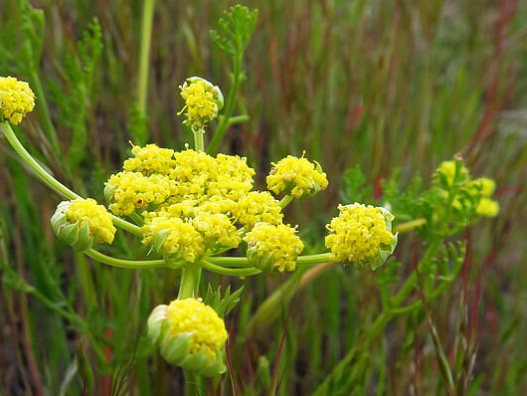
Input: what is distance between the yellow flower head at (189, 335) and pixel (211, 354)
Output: They're about 0.5 centimeters apart.
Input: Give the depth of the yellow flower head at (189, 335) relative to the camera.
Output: Roughly 18.0 centimeters.
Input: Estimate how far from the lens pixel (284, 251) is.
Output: I'd say 19.3 centimeters.
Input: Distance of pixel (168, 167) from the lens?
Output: The depth is 20.9 centimeters.
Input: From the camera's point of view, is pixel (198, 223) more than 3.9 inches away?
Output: yes
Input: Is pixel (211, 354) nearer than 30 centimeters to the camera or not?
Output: yes
